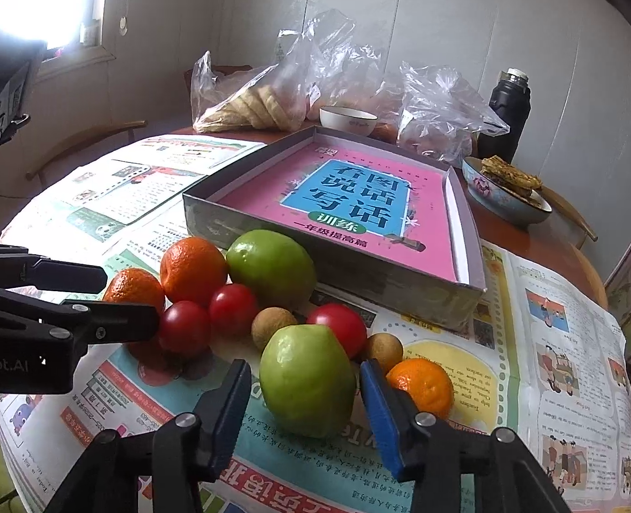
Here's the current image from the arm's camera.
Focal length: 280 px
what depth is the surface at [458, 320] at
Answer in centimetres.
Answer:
16.9 centimeters
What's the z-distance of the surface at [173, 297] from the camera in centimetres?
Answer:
13.8 centimeters
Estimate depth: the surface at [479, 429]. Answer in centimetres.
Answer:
11.9 centimeters
